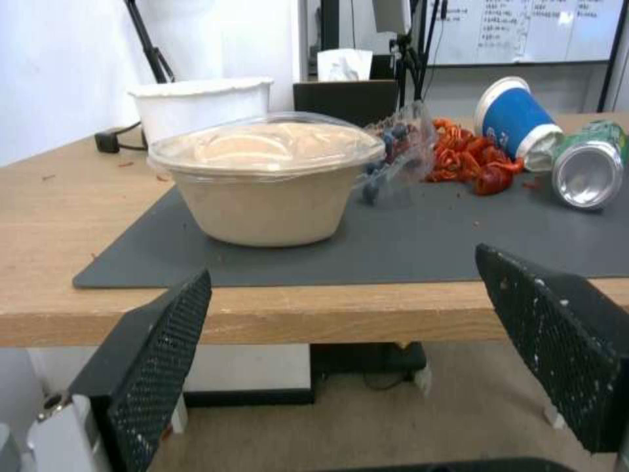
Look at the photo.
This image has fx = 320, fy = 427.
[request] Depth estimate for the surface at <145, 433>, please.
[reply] 0.076 metres.
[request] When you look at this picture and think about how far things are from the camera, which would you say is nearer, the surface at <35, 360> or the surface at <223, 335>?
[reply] The surface at <223, 335>.
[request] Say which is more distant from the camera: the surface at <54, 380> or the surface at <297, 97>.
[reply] The surface at <54, 380>.
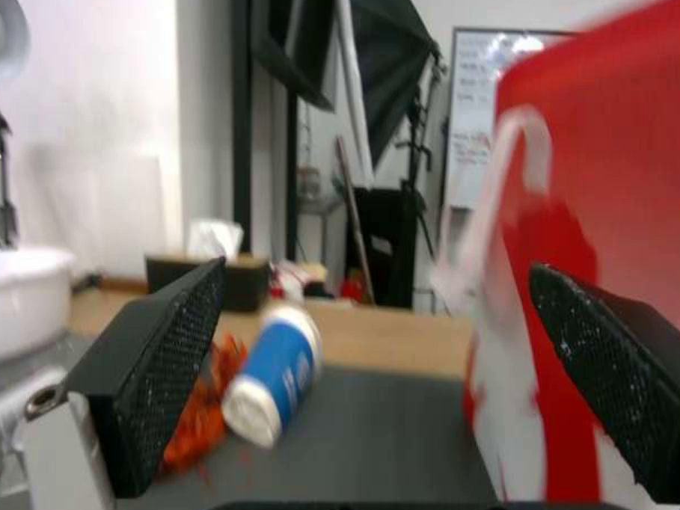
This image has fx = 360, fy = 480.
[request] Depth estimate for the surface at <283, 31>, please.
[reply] 0.921 metres.
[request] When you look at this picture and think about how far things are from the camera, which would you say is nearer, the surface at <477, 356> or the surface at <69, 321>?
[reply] The surface at <477, 356>.
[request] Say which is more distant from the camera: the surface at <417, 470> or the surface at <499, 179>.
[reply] The surface at <417, 470>.
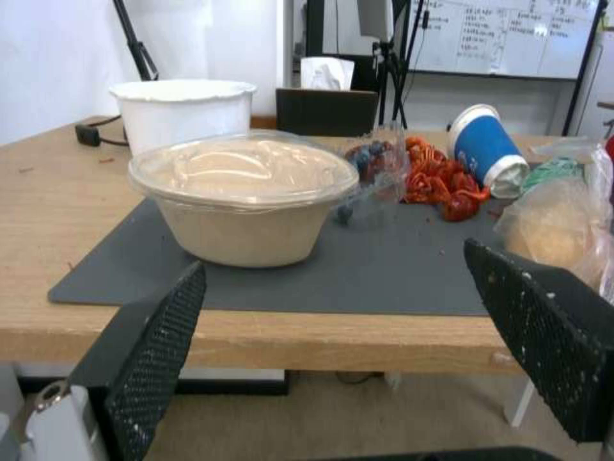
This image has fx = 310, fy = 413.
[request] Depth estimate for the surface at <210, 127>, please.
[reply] 0.464 metres.
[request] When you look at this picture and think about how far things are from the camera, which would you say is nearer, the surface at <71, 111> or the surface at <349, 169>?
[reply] The surface at <349, 169>.
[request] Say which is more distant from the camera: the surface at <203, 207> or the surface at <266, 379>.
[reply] The surface at <266, 379>.
